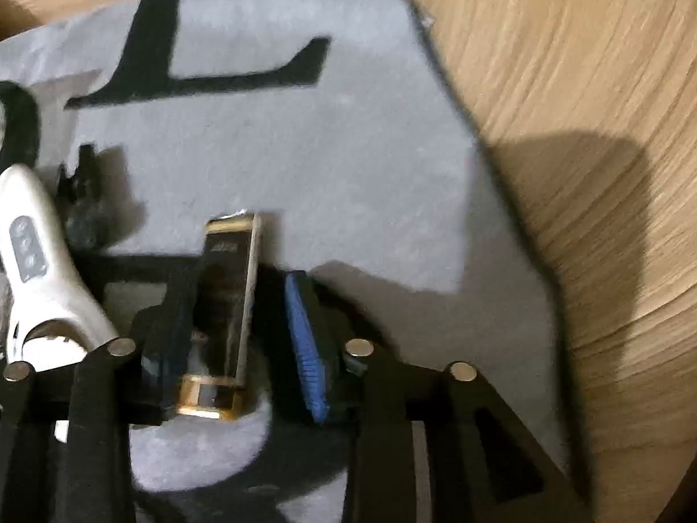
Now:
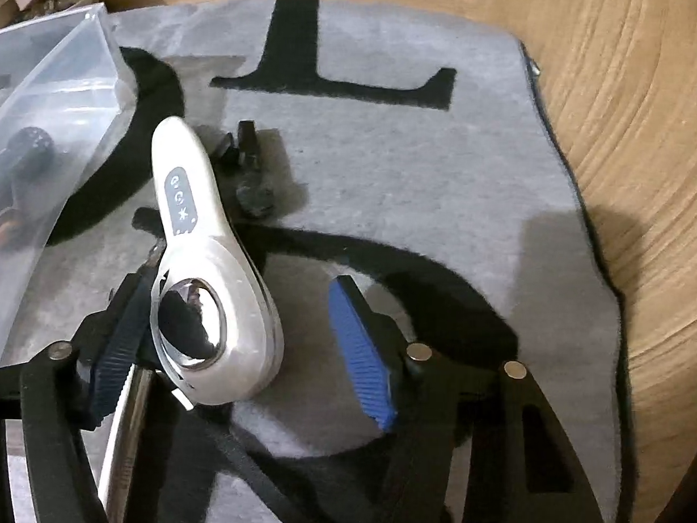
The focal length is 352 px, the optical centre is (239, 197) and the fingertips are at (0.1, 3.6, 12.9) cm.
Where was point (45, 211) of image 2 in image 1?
out of view
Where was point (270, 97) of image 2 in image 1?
[118, 110]
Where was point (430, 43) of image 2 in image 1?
[300, 14]
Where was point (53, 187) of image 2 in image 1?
out of view
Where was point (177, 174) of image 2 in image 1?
[22, 222]
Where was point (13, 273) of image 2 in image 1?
out of view
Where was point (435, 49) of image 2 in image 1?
[305, 19]
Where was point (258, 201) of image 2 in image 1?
[85, 233]
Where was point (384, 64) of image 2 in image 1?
[244, 49]
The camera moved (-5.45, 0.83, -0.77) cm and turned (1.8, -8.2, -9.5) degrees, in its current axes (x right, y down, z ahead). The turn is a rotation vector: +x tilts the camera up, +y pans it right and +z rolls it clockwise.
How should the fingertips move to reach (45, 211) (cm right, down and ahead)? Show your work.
Match in image 1: out of view, so can't triangulate
Estimated depth ≈ 16.7 cm
Right of the camera ≈ -10.3 cm
Down from the camera ≈ 0.7 cm
From the fingertips = (right, down, depth) − fingertips = (-10.3, 0.7, 16.7) − (0.1, 3.6, 12.9) = (-10.4, -2.9, 3.8) cm
Is that point where the fingertips would close? no
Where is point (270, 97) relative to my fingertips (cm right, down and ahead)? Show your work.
Match in image 1: (118, 110)
Lens distortion: too large to triangulate
Estimated depth ≈ 21.7 cm
Right of the camera ≈ 2.0 cm
Down from the camera ≈ -6.3 cm
From the fingertips = (right, down, depth) − fingertips = (2.0, -6.3, 21.7) − (0.1, 3.6, 12.9) = (1.9, -9.9, 8.8) cm
Is that point where the fingertips would close? no
